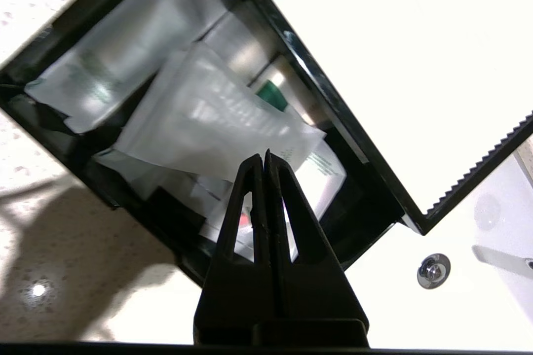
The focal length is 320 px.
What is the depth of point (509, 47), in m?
0.178
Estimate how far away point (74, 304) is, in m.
0.222
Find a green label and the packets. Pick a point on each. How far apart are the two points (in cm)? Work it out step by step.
Green label: pixel (273, 95), depth ≈ 18.4 cm
Packets: pixel (212, 118), depth ≈ 16.9 cm
Offset in the image plane ≈ 3.7 cm
Depth offset = 18.4 - 16.9 = 1.5 cm
Straight-line distance = √(offset in the image plane² + depth offset²) = √(3.7² + 1.5²) = 4.0 cm
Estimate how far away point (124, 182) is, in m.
0.179
